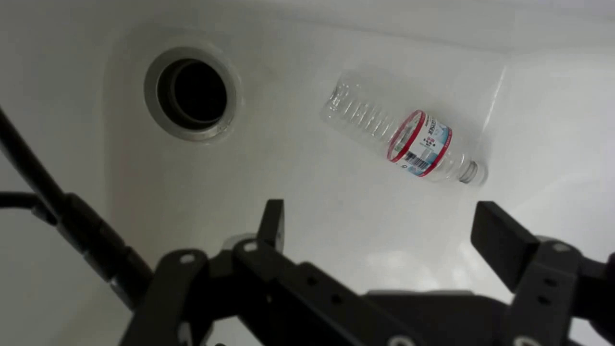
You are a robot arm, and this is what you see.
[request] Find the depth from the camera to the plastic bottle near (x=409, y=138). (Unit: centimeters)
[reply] Estimated at 37.4 cm.
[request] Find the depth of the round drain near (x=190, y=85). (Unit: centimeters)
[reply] Estimated at 43.6 cm.
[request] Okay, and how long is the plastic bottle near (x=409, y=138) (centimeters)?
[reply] It's about 20.7 cm long.
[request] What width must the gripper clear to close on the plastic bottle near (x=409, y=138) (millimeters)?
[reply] Close to 64 mm.
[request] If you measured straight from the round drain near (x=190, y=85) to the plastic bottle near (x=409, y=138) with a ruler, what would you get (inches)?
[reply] 10.6 in
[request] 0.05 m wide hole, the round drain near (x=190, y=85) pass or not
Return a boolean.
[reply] False
